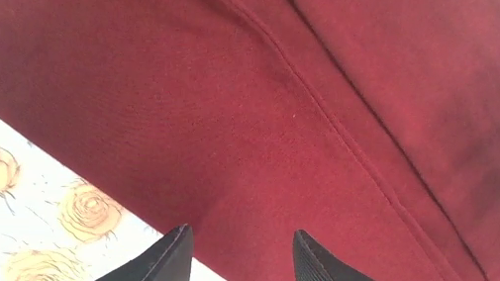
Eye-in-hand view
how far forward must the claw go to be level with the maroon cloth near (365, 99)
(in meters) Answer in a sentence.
The approach-axis offset between the TCP and the maroon cloth is 0.082 metres.
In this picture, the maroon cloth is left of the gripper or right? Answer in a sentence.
In the photo, the maroon cloth is found to the right of the gripper.
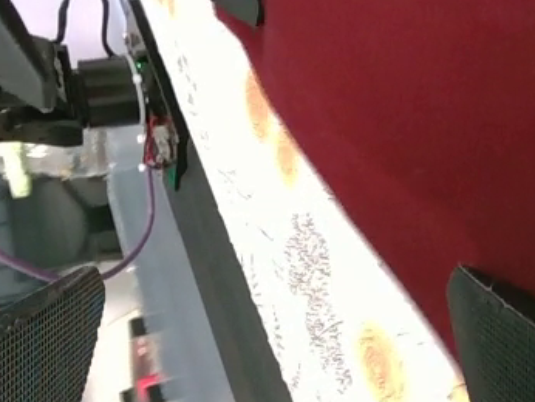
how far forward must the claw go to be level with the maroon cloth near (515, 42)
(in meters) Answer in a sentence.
The approach-axis offset between the TCP and the maroon cloth is 0.020 metres.
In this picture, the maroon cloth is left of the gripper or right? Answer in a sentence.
In the photo, the maroon cloth is found to the right of the gripper.
